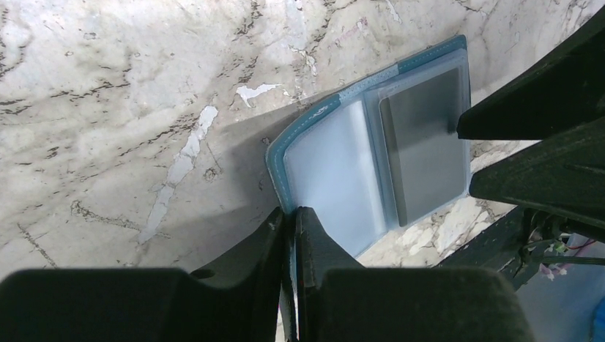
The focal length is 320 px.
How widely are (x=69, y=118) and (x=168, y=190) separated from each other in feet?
0.138

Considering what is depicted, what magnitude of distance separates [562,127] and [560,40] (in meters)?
0.151

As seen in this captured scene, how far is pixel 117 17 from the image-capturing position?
10.6 cm

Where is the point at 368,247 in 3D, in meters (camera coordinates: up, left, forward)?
(-0.049, -0.042, 0.201)

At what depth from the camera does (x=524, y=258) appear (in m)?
0.344

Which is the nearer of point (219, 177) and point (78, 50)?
point (78, 50)

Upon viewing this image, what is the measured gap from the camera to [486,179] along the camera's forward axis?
13.4 cm

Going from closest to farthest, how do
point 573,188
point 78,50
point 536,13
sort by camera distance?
point 78,50 < point 573,188 < point 536,13

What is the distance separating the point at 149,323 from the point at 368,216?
6.63 inches

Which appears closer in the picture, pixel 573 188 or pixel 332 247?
pixel 332 247

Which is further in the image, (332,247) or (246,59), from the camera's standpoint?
(246,59)

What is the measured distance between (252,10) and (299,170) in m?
0.071

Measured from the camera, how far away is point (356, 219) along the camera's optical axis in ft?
0.602

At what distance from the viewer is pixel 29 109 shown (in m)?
0.101

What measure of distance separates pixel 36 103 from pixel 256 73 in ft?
0.251

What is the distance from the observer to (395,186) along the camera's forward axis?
18.6cm

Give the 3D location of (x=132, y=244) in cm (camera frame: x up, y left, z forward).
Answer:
(-3.0, 6.9, 13.0)

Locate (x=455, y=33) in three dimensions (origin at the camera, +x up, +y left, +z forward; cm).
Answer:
(8.5, -9.5, 19.3)

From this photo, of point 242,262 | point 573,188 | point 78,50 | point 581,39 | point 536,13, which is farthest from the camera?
point 536,13

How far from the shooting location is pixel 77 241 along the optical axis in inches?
4.68

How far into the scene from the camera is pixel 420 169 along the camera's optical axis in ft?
0.615

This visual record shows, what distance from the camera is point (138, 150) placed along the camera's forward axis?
0.397ft
